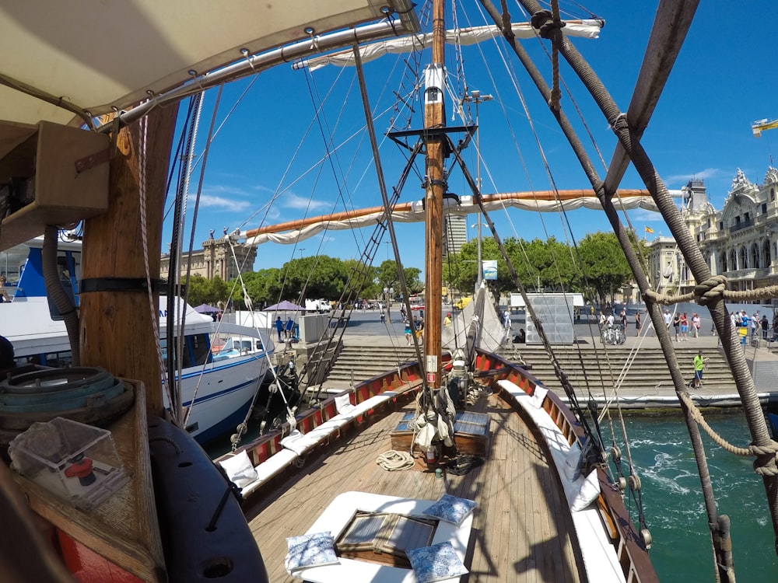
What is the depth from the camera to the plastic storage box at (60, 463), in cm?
112.6
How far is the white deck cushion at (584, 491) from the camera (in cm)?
363.7
